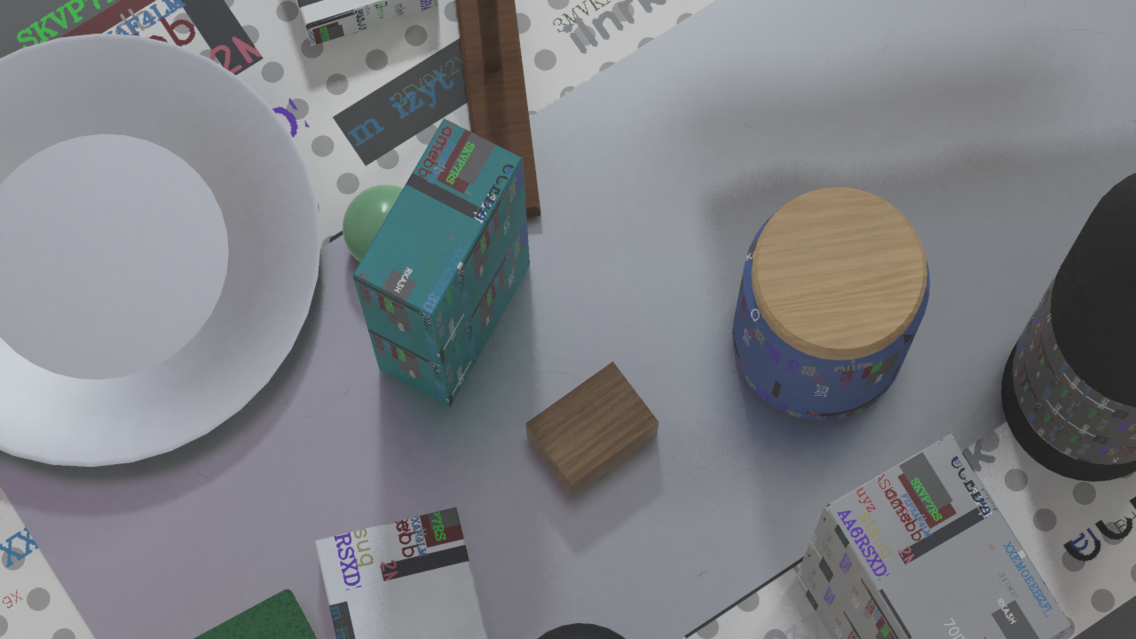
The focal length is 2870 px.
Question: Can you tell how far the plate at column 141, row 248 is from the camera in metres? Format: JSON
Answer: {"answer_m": 1.44}

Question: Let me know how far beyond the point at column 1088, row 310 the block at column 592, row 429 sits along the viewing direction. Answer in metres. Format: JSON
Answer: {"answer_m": 0.19}

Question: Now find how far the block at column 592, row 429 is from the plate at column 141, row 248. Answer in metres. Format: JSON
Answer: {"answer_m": 0.25}

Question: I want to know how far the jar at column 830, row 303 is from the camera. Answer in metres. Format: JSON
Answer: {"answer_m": 1.30}

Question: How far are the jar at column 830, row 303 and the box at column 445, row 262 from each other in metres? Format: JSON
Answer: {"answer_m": 0.18}

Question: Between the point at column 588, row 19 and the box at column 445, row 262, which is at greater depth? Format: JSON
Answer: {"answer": "point at column 588, row 19"}

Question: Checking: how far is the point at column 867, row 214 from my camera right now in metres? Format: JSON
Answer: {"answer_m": 1.31}

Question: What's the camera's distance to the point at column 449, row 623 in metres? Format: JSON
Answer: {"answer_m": 1.36}

